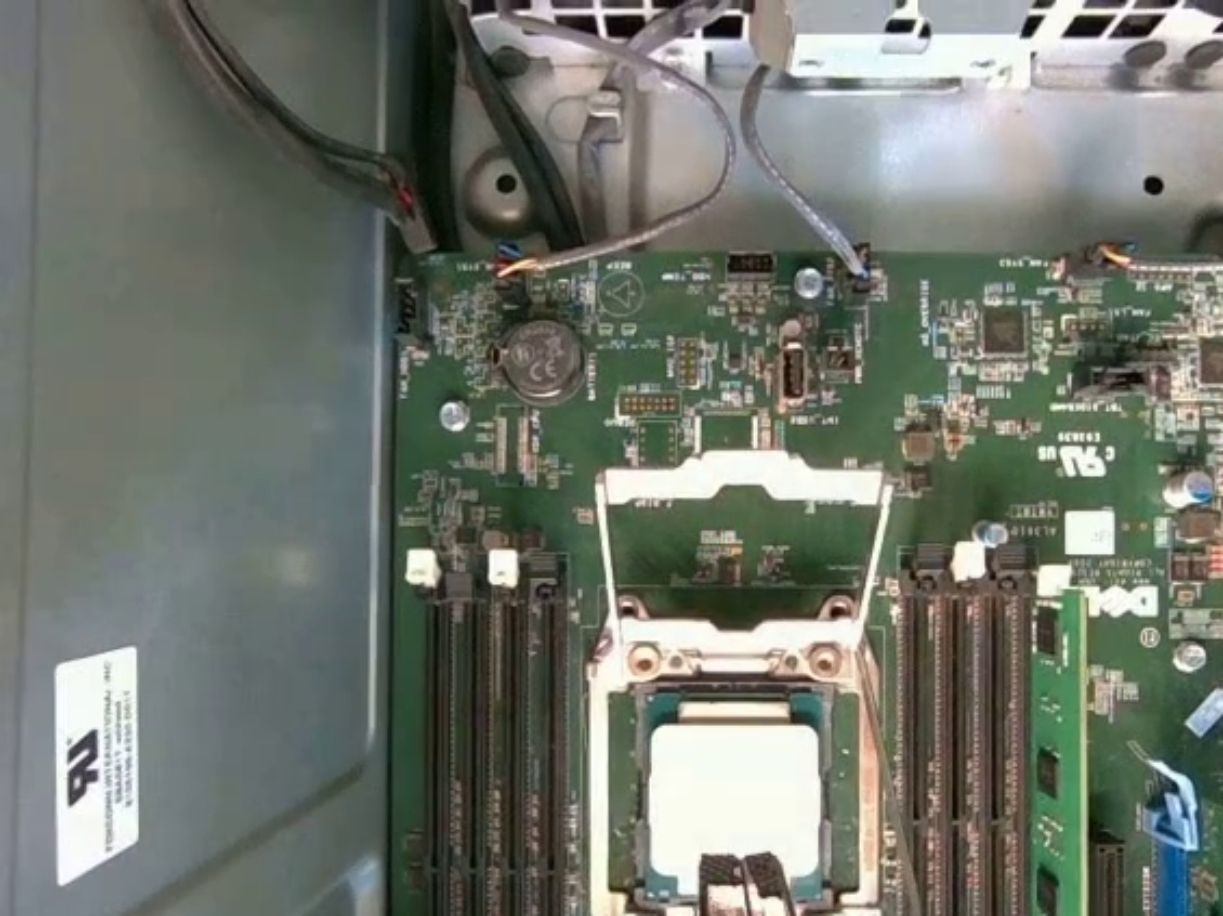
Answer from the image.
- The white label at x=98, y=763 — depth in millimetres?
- Around 119 millimeters.
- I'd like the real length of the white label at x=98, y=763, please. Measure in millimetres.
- About 30 millimeters, I think.
